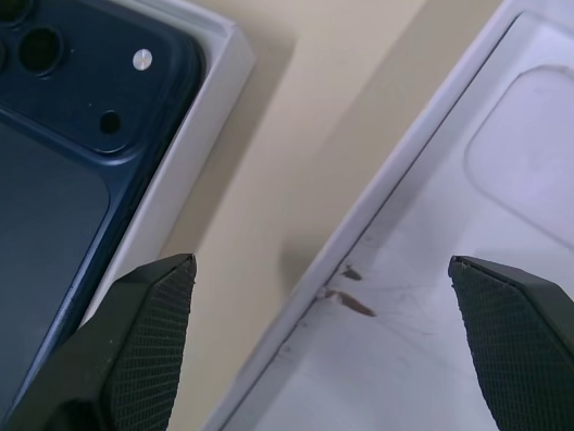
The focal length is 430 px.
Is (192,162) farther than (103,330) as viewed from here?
Yes

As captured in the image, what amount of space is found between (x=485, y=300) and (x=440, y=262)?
35mm

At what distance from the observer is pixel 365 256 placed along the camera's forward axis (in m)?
0.12

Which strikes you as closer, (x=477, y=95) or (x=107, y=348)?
(x=107, y=348)

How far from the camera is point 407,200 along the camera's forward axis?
124mm

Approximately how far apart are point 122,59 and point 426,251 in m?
0.10

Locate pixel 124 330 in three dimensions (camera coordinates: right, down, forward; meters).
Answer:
(-0.024, 0.017, 0.063)

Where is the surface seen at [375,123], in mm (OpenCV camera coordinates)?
(27, -28, 130)

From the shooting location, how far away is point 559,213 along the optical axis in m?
0.12

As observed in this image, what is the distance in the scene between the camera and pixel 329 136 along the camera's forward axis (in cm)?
13.3

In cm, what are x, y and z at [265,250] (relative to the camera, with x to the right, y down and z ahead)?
(-0.7, 1.1, 13.2)

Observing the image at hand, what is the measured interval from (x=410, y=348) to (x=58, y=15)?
141 mm

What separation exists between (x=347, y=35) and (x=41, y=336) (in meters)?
0.13

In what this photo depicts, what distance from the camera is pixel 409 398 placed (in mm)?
116

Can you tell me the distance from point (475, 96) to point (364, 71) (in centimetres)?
3.3

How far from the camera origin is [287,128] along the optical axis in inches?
5.35

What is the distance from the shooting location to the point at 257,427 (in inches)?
4.90

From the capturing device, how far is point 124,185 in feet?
0.39

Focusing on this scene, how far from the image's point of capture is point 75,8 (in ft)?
0.42

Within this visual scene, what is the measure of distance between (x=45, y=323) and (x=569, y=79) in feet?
0.52
